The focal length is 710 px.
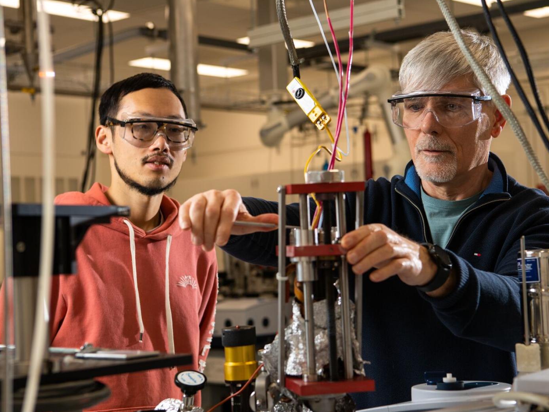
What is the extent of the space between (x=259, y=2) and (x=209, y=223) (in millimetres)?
5109

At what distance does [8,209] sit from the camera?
0.62m

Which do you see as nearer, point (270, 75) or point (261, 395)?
point (261, 395)

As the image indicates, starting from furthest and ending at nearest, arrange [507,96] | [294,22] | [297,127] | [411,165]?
[297,127]
[294,22]
[411,165]
[507,96]

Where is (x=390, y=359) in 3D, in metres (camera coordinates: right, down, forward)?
(0.24, 0.31, 1.46)

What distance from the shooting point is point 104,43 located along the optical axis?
6660mm

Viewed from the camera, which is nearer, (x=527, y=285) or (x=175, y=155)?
(x=527, y=285)

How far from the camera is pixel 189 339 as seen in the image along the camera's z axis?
1866 mm

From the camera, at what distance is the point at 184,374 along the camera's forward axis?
1.07 meters

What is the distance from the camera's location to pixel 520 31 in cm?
699

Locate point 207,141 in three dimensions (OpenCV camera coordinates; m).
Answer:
(-0.93, -0.89, 9.82)

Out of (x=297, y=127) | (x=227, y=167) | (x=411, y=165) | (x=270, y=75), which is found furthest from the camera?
(x=227, y=167)

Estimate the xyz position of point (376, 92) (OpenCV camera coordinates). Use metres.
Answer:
(0.76, -0.85, 5.36)

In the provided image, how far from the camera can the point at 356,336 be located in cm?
92

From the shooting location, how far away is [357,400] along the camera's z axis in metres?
1.51

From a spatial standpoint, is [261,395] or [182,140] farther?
[182,140]

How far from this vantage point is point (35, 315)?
0.75m

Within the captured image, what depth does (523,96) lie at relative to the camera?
99 centimetres

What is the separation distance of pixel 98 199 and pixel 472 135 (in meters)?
0.99

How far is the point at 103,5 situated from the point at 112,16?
598mm

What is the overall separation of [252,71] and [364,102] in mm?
2644

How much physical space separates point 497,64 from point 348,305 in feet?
3.06

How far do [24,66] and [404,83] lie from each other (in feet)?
9.55
